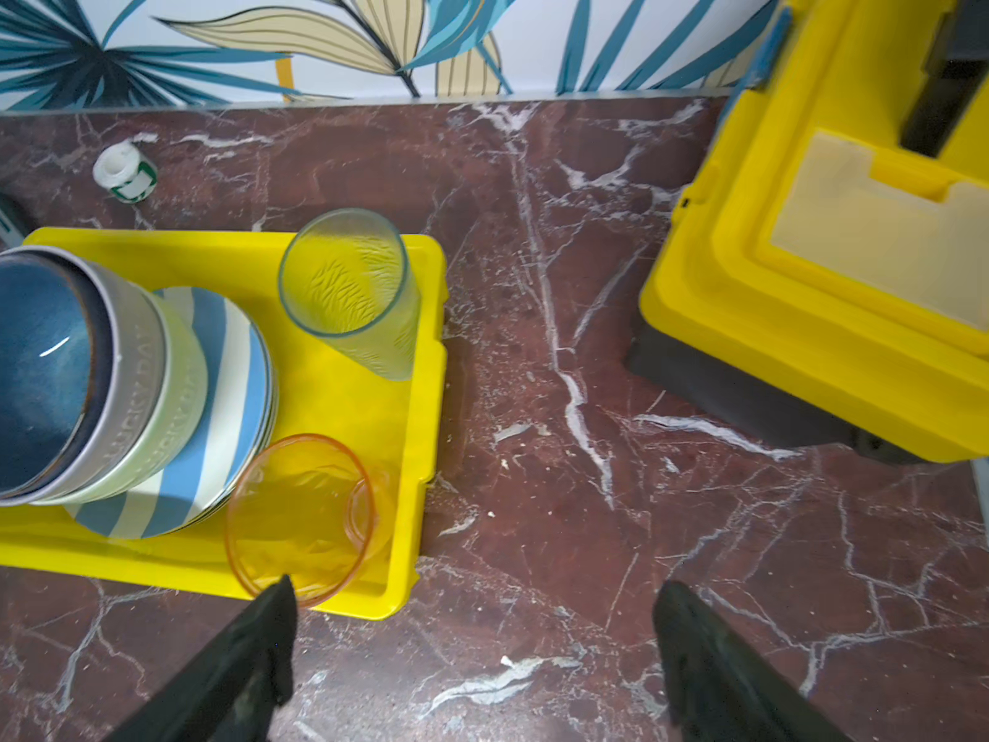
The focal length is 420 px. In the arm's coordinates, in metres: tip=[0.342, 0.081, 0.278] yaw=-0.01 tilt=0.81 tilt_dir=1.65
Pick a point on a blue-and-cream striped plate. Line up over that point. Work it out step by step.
Blue-and-cream striped plate: pixel (230, 397)
Where the gripper would land: (496, 542)
Offset right in the image ≈ -0.222 m
Offset up in the image ≈ 0.109 m
Image right, in the arm's axes = (cos(yaw), sin(yaw)) = (cos(-0.01), sin(-0.01)) = (1.000, -0.010)
Image up, in the arm's axes = (-sin(yaw), cos(yaw)) = (0.010, 1.000)
Move = offset right * image right + offset up * image up = -0.222 * (1.000, -0.010) + 0.109 * (0.010, 1.000) = (-0.221, 0.111) m
Target = tip + move = (0.342, 0.081) + (-0.221, 0.111) = (0.121, 0.192) m
Distance to move = sqrt((-0.221)^2 + 0.111^2) = 0.247 m
Lined up to begin with (within 0.02 m)? 0.247 >= 0.02, so no
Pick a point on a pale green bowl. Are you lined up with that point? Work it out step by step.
Pale green bowl: pixel (182, 397)
Where the gripper would land: (496, 542)
Offset right in the image ≈ -0.220 m
Offset up in the image ≈ 0.095 m
Image right, in the arm's axes = (cos(yaw), sin(yaw)) = (cos(-0.01), sin(-0.01)) = (1.000, -0.010)
Image up, in the arm's axes = (-sin(yaw), cos(yaw)) = (0.010, 1.000)
Move = offset right * image right + offset up * image up = -0.220 * (1.000, -0.010) + 0.095 * (0.010, 1.000) = (-0.219, 0.097) m
Target = tip + move = (0.342, 0.081) + (-0.219, 0.097) = (0.123, 0.178) m
Distance to move = sqrt((-0.219)^2 + 0.097^2) = 0.240 m
Lined up (within 0.02 m)? 0.240 >= 0.02, so no
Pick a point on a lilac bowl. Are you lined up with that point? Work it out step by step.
Lilac bowl: pixel (131, 379)
Where the gripper would land: (496, 542)
Offset right in the image ≈ -0.222 m
Offset up in the image ≈ 0.095 m
Image right, in the arm's axes = (cos(yaw), sin(yaw)) = (cos(-0.01), sin(-0.01)) = (1.000, -0.010)
Image up, in the arm's axes = (-sin(yaw), cos(yaw)) = (0.010, 1.000)
Move = offset right * image right + offset up * image up = -0.222 * (1.000, -0.010) + 0.095 * (0.010, 1.000) = (-0.221, 0.097) m
Target = tip + move = (0.342, 0.081) + (-0.221, 0.097) = (0.121, 0.178) m
Distance to move = sqrt((-0.221)^2 + 0.097^2) = 0.241 m
Lined up (within 0.02 m)? 0.241 >= 0.02, so no
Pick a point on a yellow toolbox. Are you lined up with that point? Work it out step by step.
Yellow toolbox: pixel (852, 322)
Where the gripper would land: (496, 542)
Offset right in the image ≈ 0.165 m
Offset up in the image ≈ 0.094 m
Image right, in the arm's axes = (cos(yaw), sin(yaw)) = (cos(-0.01), sin(-0.01)) = (1.000, -0.010)
Image up, in the arm's axes = (-sin(yaw), cos(yaw)) = (0.010, 1.000)
Move = offset right * image right + offset up * image up = 0.165 * (1.000, -0.010) + 0.094 * (0.010, 1.000) = (0.166, 0.092) m
Target = tip + move = (0.342, 0.081) + (0.166, 0.092) = (0.508, 0.173) m
Distance to move = sqrt(0.166^2 + 0.092^2) = 0.190 m
Lined up (within 0.02 m)? 0.190 >= 0.02, so no
